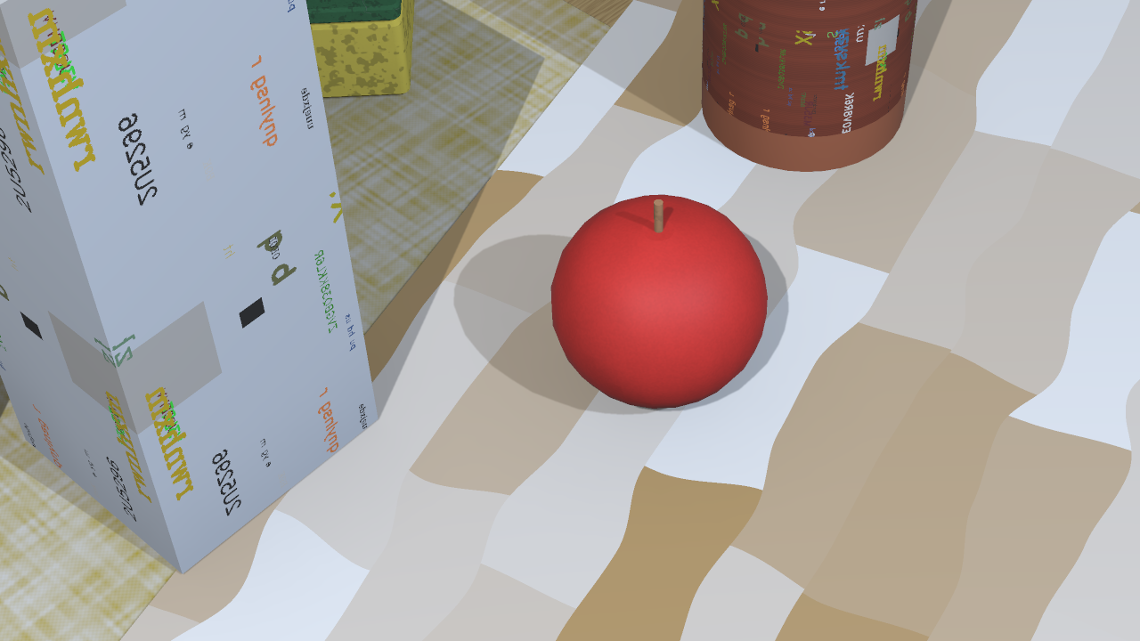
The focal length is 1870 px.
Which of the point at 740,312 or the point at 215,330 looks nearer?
the point at 215,330

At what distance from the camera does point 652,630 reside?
0.485m

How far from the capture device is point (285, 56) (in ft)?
1.418

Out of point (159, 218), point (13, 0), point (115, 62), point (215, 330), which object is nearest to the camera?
point (13, 0)

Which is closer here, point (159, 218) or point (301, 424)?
point (159, 218)

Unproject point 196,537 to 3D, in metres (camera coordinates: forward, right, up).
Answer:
(0.498, -0.100, -0.058)

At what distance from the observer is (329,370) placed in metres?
0.507

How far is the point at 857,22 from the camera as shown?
1.840 feet

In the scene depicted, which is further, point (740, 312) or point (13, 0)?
point (740, 312)

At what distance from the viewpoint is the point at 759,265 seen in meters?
0.519

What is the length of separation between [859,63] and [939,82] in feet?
0.223

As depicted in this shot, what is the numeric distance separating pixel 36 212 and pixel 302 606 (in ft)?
0.443

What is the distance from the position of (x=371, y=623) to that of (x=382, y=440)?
0.062 metres

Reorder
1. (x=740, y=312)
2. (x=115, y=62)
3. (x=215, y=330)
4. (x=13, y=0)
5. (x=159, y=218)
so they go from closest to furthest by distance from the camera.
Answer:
(x=13, y=0) < (x=115, y=62) < (x=159, y=218) < (x=215, y=330) < (x=740, y=312)

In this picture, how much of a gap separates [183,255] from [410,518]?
0.367ft

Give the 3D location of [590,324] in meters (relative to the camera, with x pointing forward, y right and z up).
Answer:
(0.505, 0.006, -0.001)

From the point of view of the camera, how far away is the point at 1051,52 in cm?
63.9

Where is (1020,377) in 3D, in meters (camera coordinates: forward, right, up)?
(0.540, 0.130, -0.016)

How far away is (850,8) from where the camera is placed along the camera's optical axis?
1.824ft

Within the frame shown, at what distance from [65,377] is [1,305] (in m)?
0.025

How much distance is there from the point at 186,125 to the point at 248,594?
141mm

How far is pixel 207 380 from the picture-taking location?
46.9cm

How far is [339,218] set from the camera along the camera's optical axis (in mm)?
477
